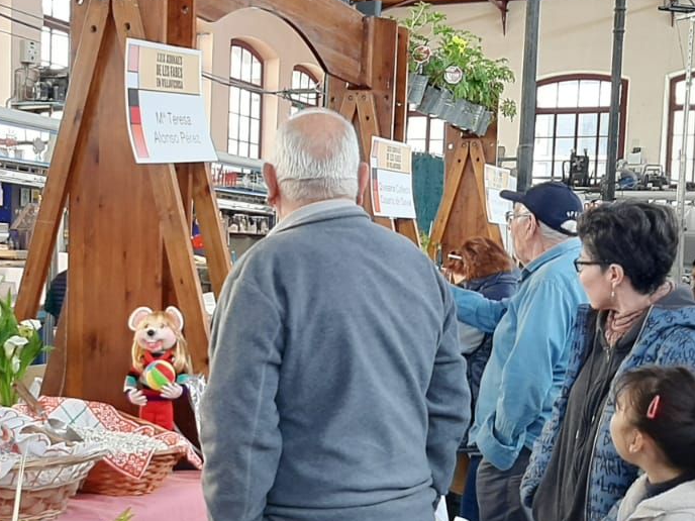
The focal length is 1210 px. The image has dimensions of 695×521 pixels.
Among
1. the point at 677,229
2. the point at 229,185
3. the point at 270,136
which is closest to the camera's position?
the point at 677,229

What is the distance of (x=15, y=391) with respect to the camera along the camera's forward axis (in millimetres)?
3028

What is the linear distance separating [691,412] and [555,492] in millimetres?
526

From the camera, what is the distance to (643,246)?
2.74 m

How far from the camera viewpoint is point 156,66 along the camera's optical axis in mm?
3433

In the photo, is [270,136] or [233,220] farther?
[270,136]

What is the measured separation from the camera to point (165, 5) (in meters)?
3.44

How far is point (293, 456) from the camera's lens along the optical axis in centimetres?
218

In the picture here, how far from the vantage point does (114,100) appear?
3424 millimetres

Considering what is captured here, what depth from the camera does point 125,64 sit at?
132 inches

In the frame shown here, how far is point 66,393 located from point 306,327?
151cm

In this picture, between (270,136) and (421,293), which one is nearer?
(421,293)

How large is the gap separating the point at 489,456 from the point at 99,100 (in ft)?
4.99

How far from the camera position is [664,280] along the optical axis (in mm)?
2788

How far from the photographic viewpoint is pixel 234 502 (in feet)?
6.97

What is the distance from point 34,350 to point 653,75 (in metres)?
19.3

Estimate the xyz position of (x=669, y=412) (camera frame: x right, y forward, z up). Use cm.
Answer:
(63, 244, -30)

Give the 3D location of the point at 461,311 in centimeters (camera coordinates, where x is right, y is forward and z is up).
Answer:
(40, 433, -18)

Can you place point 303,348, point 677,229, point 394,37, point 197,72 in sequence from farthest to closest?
1. point 394,37
2. point 197,72
3. point 677,229
4. point 303,348

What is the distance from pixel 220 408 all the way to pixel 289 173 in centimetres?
48

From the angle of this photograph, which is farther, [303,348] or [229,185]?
[229,185]

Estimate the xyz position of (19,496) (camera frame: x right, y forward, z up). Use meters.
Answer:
(-0.66, 2.35, -0.47)

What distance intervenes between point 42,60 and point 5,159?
4188mm
